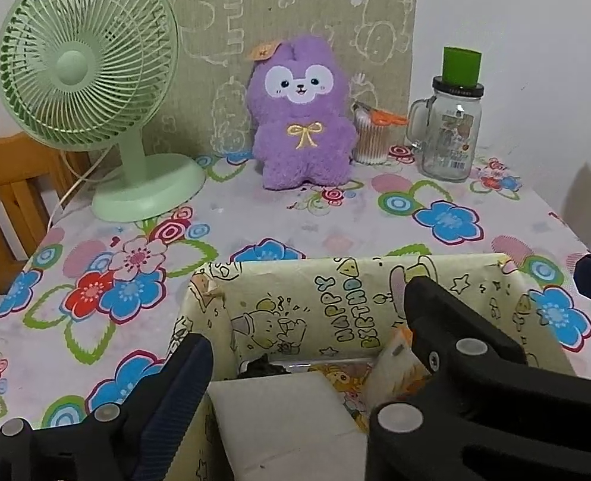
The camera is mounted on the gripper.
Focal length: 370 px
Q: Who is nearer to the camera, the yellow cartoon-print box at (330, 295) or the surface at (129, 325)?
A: the yellow cartoon-print box at (330, 295)
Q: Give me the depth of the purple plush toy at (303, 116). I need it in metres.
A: about 0.456 metres
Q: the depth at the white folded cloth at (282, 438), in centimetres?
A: about 15.6 centimetres
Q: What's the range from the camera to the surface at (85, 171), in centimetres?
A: about 57.0 centimetres
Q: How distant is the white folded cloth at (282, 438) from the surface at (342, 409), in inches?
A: about 1.6 inches
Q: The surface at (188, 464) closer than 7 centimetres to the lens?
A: nope
